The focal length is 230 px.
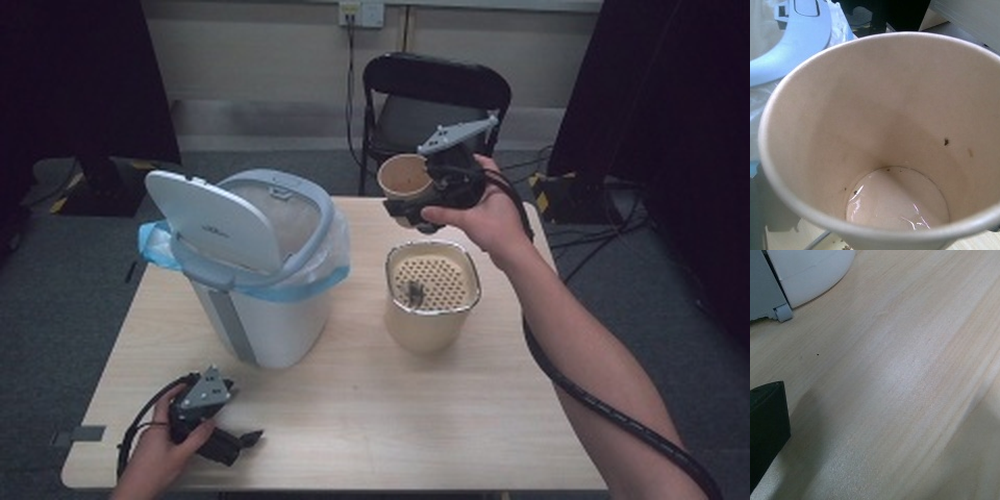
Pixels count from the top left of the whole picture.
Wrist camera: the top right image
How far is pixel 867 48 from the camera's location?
9.9 centimetres

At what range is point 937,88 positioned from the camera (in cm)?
10.9

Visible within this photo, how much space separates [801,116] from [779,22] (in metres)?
0.15

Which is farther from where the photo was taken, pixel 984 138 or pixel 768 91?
pixel 768 91

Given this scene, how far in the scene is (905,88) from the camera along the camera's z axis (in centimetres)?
11.9

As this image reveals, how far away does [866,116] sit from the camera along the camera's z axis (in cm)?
13.3

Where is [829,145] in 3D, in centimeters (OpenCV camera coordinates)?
(-2.4, 1.1, 11.9)

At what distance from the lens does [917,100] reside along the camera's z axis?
12.4cm

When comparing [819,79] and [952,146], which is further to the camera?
[952,146]

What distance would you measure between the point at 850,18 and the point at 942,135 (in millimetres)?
1860

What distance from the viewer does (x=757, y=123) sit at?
0.565ft

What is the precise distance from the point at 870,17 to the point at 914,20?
58.2 cm

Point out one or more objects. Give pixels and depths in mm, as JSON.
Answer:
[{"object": "inner wall", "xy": [946, 141], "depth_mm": 127}]

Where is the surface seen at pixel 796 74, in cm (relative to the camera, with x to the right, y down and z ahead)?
(-2.9, -1.9, 8.4)

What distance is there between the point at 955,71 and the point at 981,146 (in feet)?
0.11

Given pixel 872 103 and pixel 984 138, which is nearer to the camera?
pixel 984 138

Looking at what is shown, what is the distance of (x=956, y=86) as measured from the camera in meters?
0.10

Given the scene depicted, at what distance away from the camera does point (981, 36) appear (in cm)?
148.7
